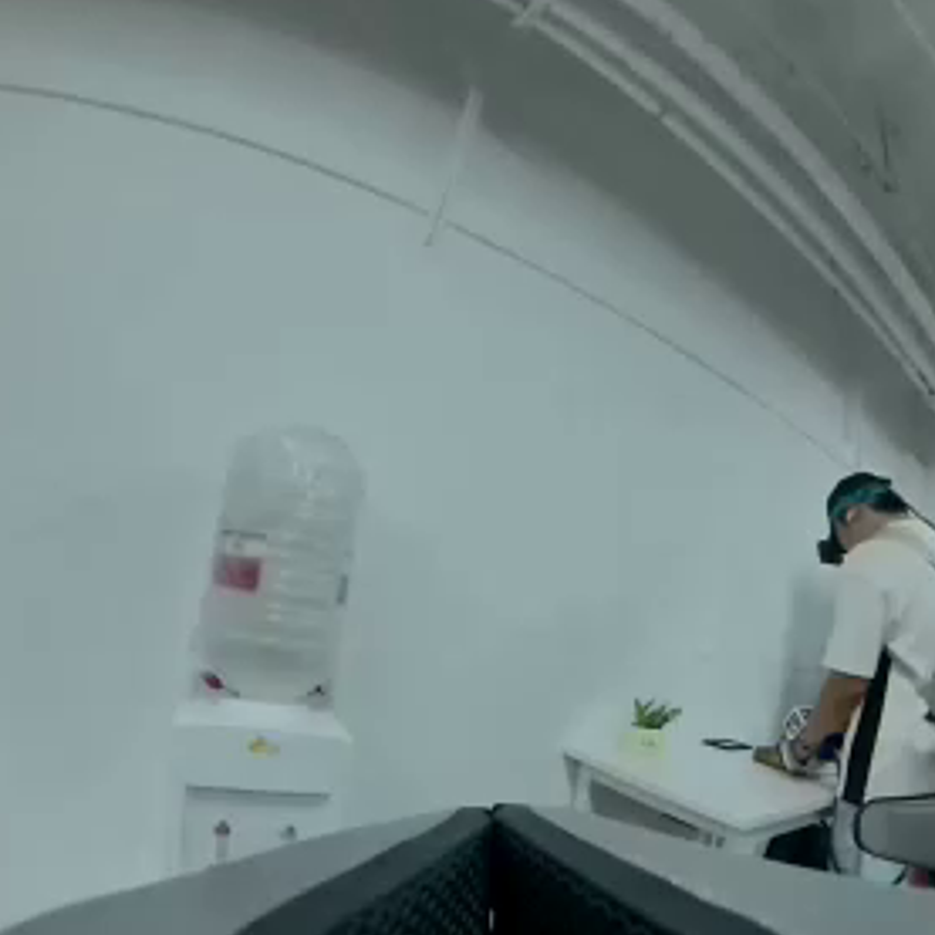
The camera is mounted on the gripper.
The width across the bottle at x=281, y=551 works out to 24 centimetres.
